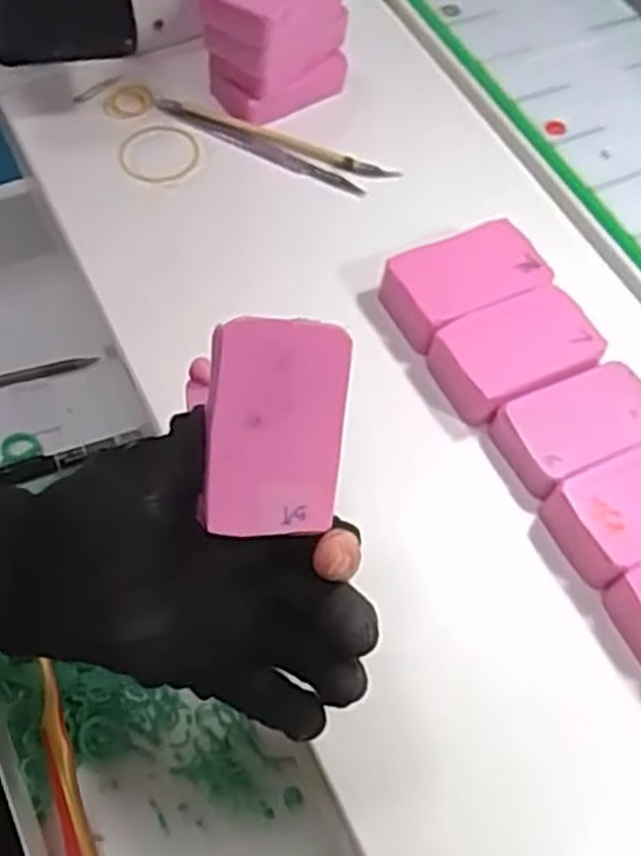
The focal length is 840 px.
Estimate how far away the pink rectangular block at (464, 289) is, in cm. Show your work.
Edge pixels: (391, 316), (527, 238)
Real span ≈ 7.7 cm
Apparent span = √((527 − 391)² + (316 − 238)²) = 157 px
Distance = focal length × real span ÷ apparent span = 840 × 7.7 ÷ 157 = 41.2 cm
